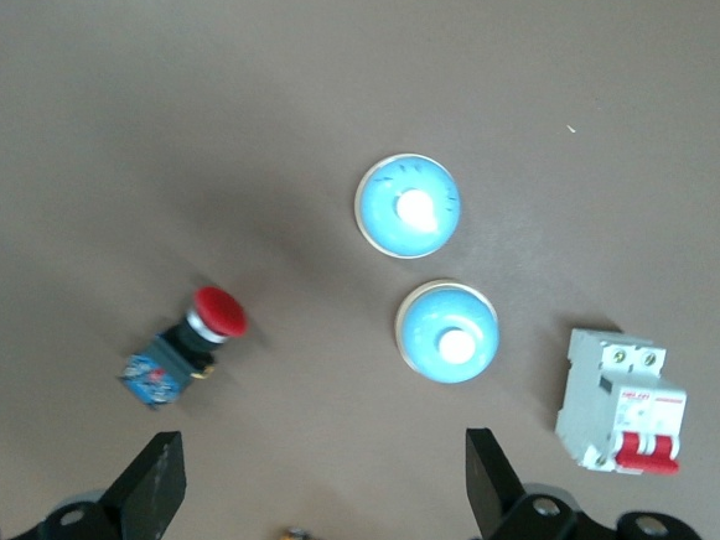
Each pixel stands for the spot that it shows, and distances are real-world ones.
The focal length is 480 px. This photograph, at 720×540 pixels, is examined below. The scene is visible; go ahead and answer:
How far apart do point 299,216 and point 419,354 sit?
0.374 ft

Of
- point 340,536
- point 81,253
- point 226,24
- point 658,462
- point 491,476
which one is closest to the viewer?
point 491,476

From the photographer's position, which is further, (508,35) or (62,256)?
(62,256)

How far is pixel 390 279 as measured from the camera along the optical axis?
0.310 metres

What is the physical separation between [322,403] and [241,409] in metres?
0.055

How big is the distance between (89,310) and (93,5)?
7.51 inches

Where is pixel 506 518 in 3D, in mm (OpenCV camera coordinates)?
(32, 54, 104)

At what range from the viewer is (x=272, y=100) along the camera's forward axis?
0.965 feet

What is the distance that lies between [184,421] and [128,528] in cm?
22.4

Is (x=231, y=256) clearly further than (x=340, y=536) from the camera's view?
No

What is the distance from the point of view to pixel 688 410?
1.054 feet

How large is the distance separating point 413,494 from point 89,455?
0.224m

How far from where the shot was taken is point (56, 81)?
0.293 metres

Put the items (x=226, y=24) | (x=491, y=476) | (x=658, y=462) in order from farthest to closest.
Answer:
(x=226, y=24), (x=658, y=462), (x=491, y=476)

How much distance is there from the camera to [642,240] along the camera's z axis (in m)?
0.305

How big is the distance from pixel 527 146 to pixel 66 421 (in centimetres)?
35.5

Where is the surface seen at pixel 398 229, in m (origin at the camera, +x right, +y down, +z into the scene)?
(0.021, -0.023, 0.269)

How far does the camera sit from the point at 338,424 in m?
0.324

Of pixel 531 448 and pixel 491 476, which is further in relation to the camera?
pixel 531 448

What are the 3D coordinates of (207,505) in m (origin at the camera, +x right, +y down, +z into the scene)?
(-0.106, 0.164, 0.333)

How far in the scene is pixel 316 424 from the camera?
324 millimetres

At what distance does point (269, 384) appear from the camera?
0.320 meters

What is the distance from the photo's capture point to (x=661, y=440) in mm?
254
